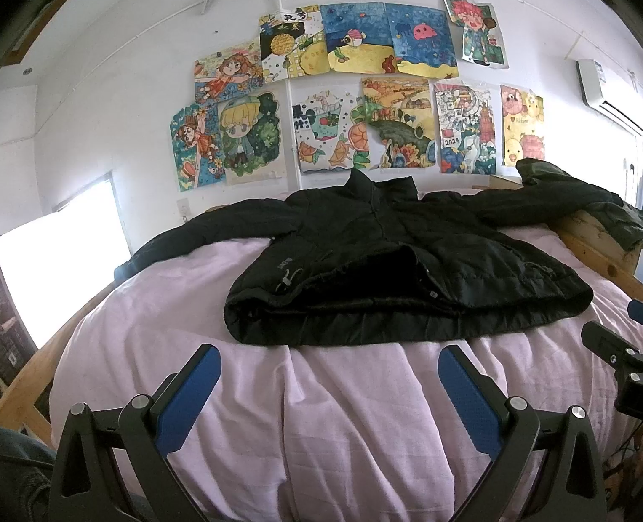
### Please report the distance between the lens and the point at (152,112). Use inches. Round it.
33 in

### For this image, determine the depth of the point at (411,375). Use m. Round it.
0.21 m

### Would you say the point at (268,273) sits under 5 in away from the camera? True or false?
false

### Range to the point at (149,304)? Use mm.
305 mm

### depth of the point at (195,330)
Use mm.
263 mm

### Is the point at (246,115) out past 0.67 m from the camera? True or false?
true

